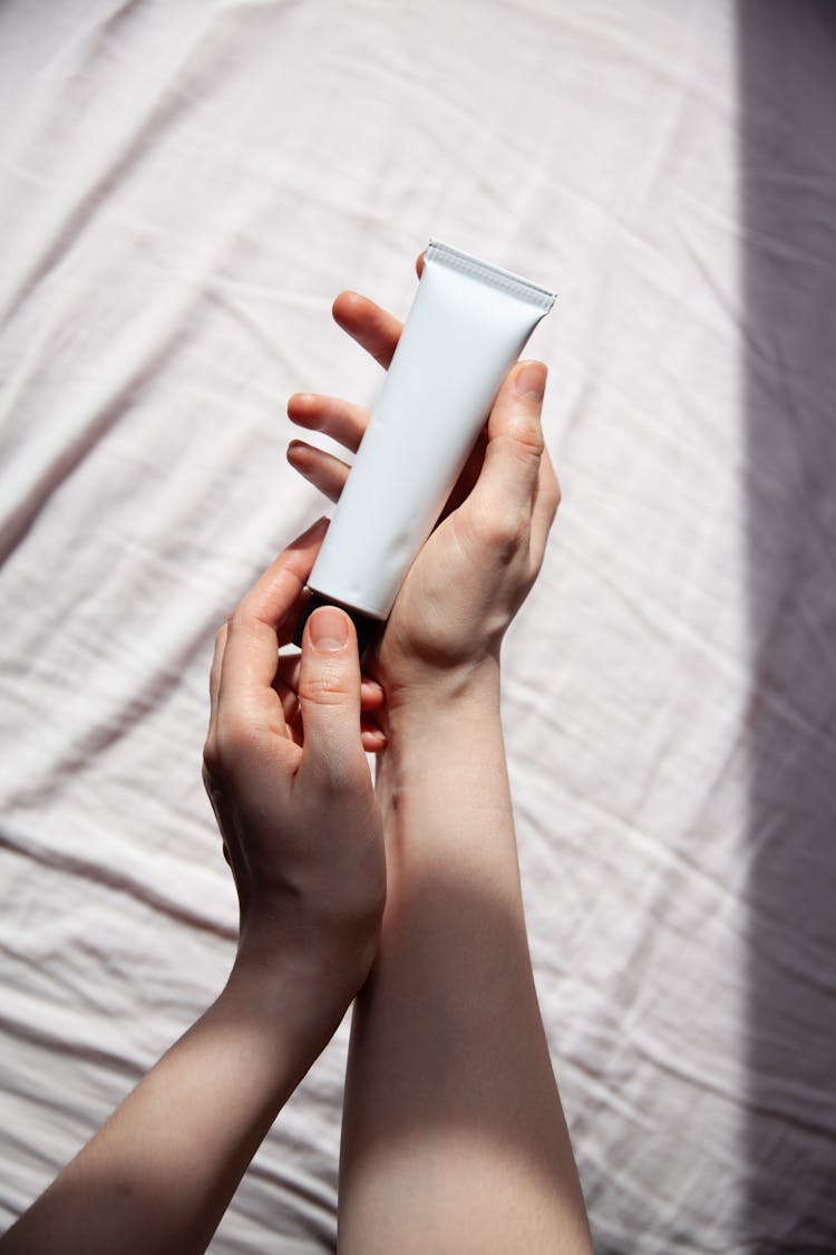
**Question:** How long would the plastic squeeze tube at pixel (421, 428) be if I held it up to a ruler? Answer in a sentence.
**Answer:** My estimate is 143mm.

**Question:** What's the camera depth reading for the plastic squeeze tube at pixel (421, 428)? Tell me briefly.
**Answer:** Roughly 517mm from the viewpoint.

**Question:** Work out how far the tube cap is from the camera's viewpoint. Tell me briefly.
**Answer:** 535mm, roughly.

